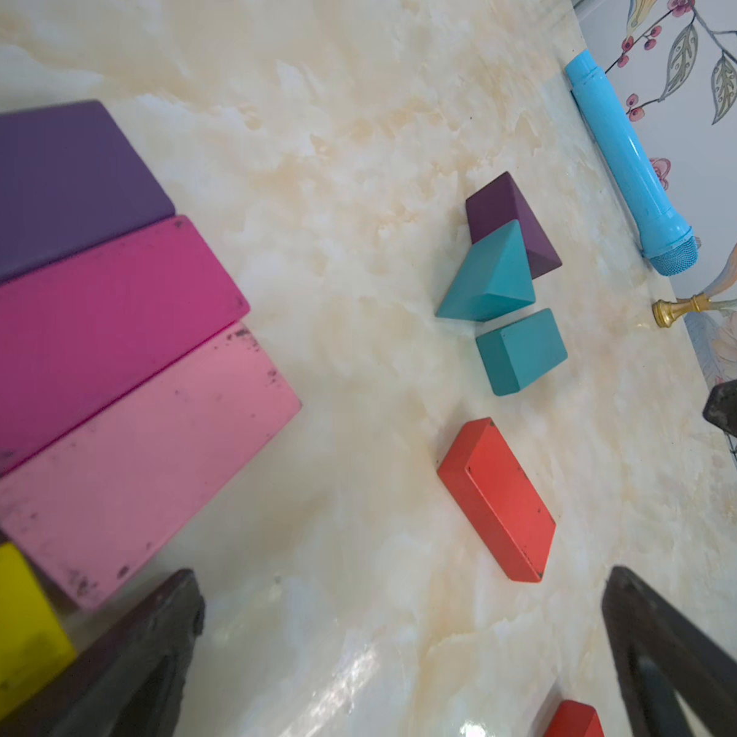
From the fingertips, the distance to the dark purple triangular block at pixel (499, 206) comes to 177 mm.
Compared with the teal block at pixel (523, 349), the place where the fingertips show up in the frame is lower.
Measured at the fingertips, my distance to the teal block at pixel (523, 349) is 137 mm.
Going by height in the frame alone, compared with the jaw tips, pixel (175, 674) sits lower.
